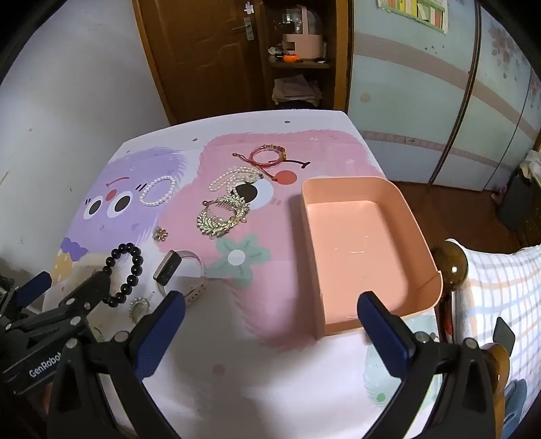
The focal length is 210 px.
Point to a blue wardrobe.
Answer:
(439,84)

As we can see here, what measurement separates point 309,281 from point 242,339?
94 mm

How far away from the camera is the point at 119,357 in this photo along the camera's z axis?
4.7 centimetres

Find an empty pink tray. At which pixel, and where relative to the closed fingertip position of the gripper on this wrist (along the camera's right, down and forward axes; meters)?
(365,250), offset (0.112, -0.015, 0.101)

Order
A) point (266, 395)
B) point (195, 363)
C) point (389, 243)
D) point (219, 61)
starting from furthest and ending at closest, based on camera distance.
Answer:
1. point (219, 61)
2. point (389, 243)
3. point (195, 363)
4. point (266, 395)

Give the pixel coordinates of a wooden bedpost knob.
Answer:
[449, 266]

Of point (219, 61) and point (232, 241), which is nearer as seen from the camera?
point (232, 241)

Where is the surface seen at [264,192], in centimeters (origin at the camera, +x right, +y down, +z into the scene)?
(-0.9, -5.8, 29.7)

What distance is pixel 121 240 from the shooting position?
0.271 metres

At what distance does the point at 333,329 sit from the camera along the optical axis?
18.3 centimetres

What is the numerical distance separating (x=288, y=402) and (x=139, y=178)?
17.79 inches

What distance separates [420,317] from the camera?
0.174m

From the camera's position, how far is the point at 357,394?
143 millimetres

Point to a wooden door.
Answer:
[203,57]

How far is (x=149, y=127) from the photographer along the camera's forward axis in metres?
1.229

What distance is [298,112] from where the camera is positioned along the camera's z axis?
455 mm

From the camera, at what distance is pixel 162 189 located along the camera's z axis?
1.073 feet

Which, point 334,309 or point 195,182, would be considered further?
point 195,182

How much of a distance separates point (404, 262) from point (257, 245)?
0.600ft

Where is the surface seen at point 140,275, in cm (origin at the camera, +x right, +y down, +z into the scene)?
(-17.5, 5.8, 23.4)

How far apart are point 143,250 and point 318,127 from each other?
16.24 inches
